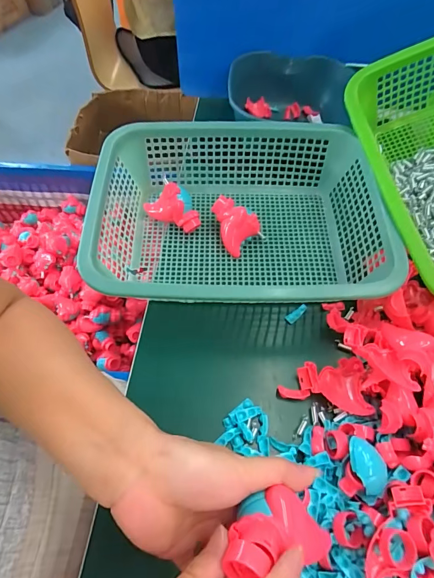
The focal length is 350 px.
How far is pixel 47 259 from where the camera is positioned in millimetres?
853

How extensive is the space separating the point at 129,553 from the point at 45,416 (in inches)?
8.58

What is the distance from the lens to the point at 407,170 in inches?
19.49

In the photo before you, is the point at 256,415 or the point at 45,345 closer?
the point at 45,345

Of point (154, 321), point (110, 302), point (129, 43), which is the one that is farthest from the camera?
point (129, 43)

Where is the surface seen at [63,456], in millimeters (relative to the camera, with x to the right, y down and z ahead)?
(-102, 112, 234)

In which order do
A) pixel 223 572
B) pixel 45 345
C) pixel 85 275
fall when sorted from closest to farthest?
pixel 223 572 < pixel 45 345 < pixel 85 275

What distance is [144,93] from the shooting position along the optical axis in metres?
1.15

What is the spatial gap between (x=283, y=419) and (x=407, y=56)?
491 mm

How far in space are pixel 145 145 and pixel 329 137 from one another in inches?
9.92

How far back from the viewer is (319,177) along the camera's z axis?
52.2 centimetres

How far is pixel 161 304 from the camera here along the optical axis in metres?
0.44

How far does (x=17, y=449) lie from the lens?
31.9 cm

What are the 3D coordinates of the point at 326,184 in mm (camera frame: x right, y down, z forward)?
(162, -155, 519)

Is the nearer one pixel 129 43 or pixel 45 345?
pixel 45 345

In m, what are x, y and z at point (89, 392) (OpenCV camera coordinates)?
(-0.093, 0.076, 0.257)

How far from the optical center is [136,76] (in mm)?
1251

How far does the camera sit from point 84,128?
51.72 inches

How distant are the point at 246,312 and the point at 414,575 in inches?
11.02

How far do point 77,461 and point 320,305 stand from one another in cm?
31.9

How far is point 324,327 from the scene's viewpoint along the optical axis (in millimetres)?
428

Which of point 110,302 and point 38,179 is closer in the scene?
point 110,302

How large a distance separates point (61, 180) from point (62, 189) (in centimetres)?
3.0
